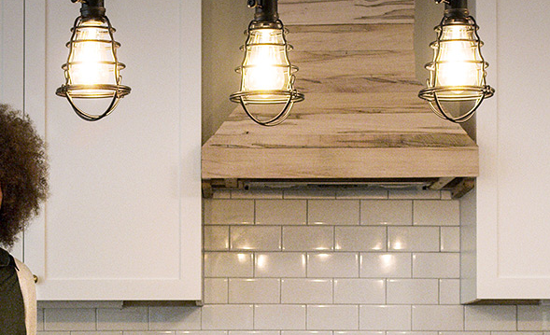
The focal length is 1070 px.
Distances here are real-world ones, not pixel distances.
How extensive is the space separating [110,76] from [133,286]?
1.54m

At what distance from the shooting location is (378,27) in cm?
354

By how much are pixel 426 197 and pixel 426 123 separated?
22.1 inches

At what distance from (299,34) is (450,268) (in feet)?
3.51

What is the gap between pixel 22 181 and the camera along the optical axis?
2967mm

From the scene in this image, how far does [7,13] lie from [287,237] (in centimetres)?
127

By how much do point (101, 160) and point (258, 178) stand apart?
546 millimetres

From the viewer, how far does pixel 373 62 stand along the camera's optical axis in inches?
139

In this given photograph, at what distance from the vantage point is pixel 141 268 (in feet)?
11.8

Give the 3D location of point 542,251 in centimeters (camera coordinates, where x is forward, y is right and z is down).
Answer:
(358, 91, 28)

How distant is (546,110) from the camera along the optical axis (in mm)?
3616

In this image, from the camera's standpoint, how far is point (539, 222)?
3.58 m

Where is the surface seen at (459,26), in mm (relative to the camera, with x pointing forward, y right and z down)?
(2118, 368, -281)

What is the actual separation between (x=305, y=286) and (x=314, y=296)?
0.16 ft

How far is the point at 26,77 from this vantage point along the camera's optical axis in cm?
367

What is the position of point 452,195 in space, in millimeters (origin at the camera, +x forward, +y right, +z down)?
(3946, 661, 104)

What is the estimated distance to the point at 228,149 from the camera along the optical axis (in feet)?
11.4

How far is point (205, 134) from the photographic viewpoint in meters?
4.02
